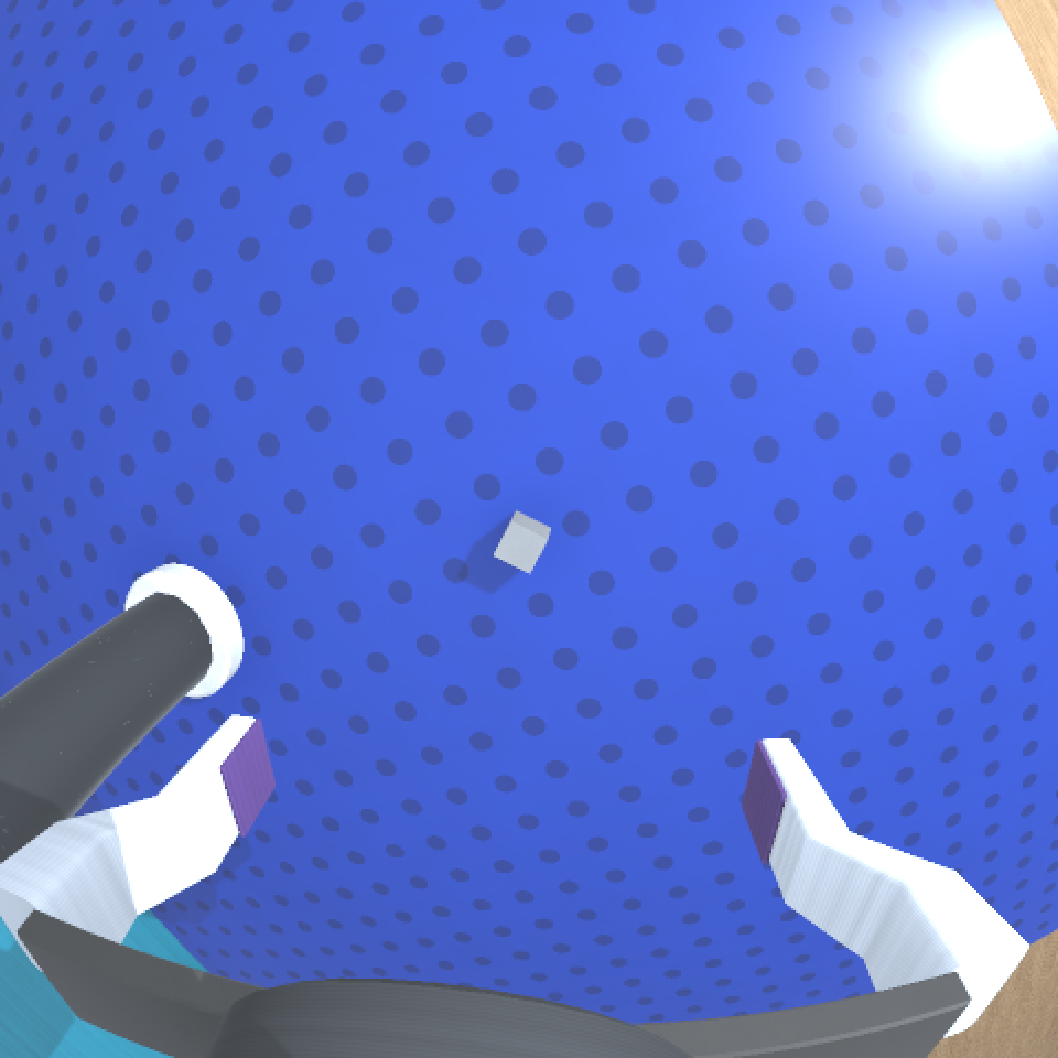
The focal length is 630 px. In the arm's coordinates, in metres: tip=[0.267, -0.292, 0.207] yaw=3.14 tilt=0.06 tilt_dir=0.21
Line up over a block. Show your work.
Block: at (523, 541)
Spot straight below the gripper: (561, 508)
Error right in the picture: about -0.018 m
Error up in the picture: about -0.012 m
Picture right, in the arm's axes = (cos(yaw), sin(yaw)) = (cos(3.14), sin(3.14)) = (-1.000, 0.002)
Picture up, in the arm's axes = (-sin(yaw), cos(yaw)) = (-0.002, -1.000)
Move = error right * picture right + error up * picture up = -0.018 * (-1.000, 0.002) + (-0.012) * (-0.002, -1.000) = (0.018, 0.012) m
Target = tip + move = (0.267, -0.292) + (0.018, 0.012) = (0.285, -0.280) m
Distance to move = sqrt(0.018^2 + 0.012^2) = 0.022 m
Lined up before moving (within 0.02 m)? 0.022 >= 0.02, so no
